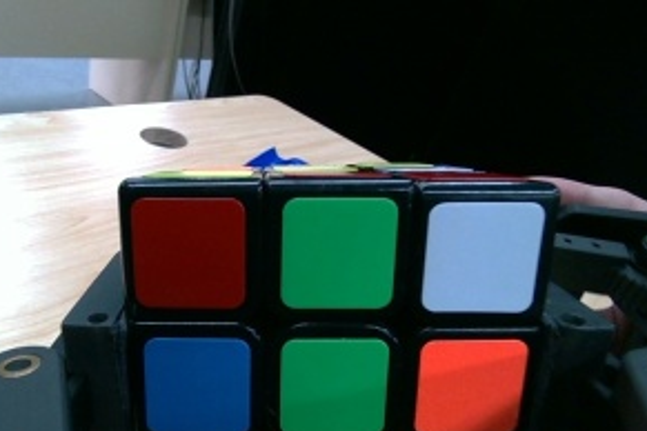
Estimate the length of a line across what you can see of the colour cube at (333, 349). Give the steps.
Physical size ≈ 6.2 cm
Edges: (127, 349), (539, 349)
Size in the image = 539 - 127 = 412 px
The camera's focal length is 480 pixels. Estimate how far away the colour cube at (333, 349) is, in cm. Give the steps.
Depth = focal length * physical size / size in the image = 480 * 6.2 / 412 = 7.2 cm
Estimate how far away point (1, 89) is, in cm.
192.8
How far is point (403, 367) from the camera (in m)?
0.07
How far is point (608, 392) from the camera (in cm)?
6.9
